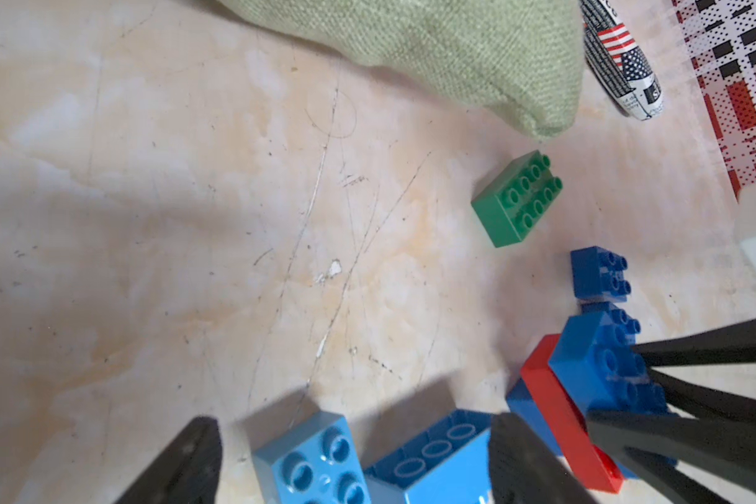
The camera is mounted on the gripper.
Annotating this image, I draw a line starting at the blue block @ (589, 380) and ending at the gripper. Does it head right or left? Answer: Left.
If the blue block @ (589, 380) switched sides relative to the gripper, would it end up on the camera's right? Answer: No.
